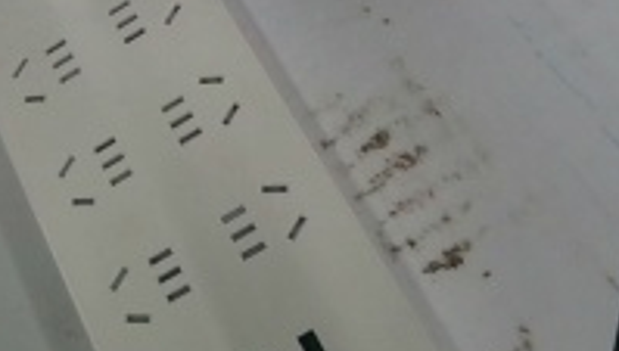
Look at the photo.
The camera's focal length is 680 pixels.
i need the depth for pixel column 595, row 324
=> 21 centimeters
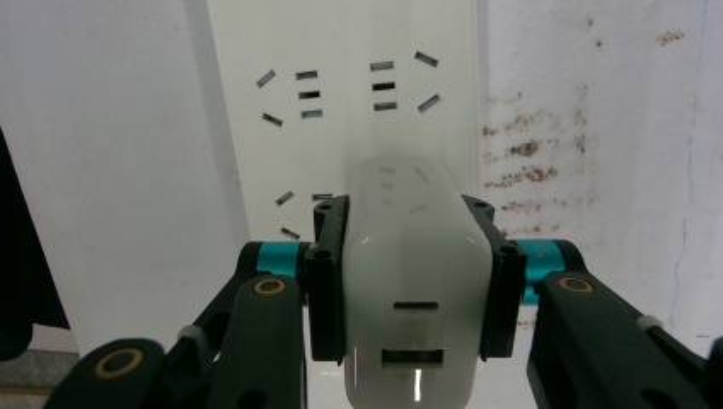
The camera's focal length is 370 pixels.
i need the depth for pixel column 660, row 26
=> 13 centimeters
